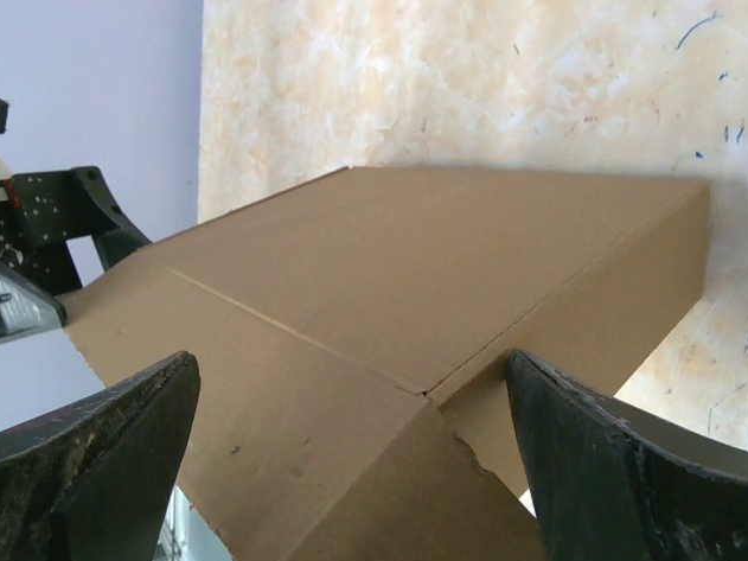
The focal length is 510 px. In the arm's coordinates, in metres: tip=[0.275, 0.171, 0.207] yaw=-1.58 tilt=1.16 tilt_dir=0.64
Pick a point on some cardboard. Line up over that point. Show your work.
Cardboard: at (352, 297)
Where the gripper would land: (366, 356)
Gap right in the image ~ -0.037 m
Gap up in the image ~ 0.015 m
Image right, in the arm's axes = (cos(yaw), sin(yaw)) = (cos(-1.58), sin(-1.58)) = (-0.009, -1.000)
Image up, in the arm's axes = (-sin(yaw), cos(yaw)) = (1.000, -0.009)
Move = gap right * image right + gap up * image up = -0.037 * (-0.009, -1.000) + 0.015 * (1.000, -0.009) = (0.015, 0.037) m
New position = tip + move = (0.275, 0.171) + (0.015, 0.037) = (0.290, 0.208) m
Distance to move = sqrt(0.015**2 + 0.037**2) = 0.040 m
Lined up before the move (within 0.02 m)? 0.040 >= 0.02, so no
